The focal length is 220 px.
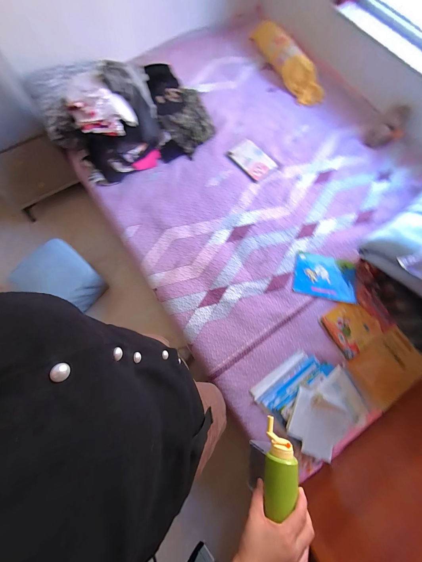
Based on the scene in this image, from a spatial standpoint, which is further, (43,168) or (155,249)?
(43,168)

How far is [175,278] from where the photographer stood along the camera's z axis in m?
1.061

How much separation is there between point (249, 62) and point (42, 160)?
1392mm

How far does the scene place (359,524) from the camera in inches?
25.03

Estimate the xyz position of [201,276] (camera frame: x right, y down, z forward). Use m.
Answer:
(-0.046, -0.024, 1.060)

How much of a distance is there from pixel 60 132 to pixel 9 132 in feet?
0.757

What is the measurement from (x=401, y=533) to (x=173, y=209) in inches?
53.46

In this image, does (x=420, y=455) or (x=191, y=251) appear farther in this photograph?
(x=191, y=251)

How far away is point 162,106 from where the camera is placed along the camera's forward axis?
1.069m

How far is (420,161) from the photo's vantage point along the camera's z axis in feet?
3.994

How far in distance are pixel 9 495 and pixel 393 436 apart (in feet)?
3.672

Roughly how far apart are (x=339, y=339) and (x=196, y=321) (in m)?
0.636

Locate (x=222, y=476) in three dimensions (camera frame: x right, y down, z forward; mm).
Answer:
(46, 798, 905)

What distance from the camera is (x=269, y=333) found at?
993 mm

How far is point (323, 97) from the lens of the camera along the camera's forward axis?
1.301 meters

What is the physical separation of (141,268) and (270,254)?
0.640 meters

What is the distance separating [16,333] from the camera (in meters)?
0.186

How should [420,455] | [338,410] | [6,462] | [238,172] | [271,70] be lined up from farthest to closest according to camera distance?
1. [271,70]
2. [238,172]
3. [338,410]
4. [420,455]
5. [6,462]

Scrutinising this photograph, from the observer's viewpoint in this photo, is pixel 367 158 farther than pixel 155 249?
Yes

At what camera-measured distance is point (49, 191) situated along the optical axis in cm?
141.6

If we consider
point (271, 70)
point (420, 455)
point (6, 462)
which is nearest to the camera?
point (6, 462)

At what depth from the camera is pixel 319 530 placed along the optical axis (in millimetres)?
681

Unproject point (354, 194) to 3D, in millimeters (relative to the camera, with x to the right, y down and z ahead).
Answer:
(765, -462, 1185)
